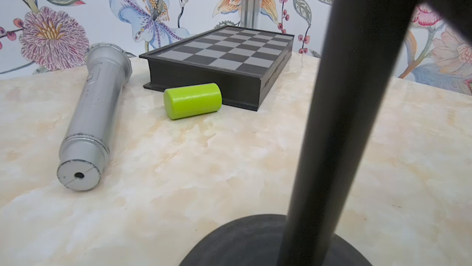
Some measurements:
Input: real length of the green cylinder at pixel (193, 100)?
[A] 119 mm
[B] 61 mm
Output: [B] 61 mm
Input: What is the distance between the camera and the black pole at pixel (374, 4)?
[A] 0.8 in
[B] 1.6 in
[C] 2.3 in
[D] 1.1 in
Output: [B] 1.6 in
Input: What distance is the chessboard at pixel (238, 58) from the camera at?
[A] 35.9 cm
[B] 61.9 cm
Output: [A] 35.9 cm
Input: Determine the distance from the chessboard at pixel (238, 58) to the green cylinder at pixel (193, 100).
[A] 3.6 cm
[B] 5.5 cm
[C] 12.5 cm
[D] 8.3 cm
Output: [C] 12.5 cm
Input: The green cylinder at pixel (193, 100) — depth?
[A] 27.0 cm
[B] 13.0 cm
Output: [A] 27.0 cm
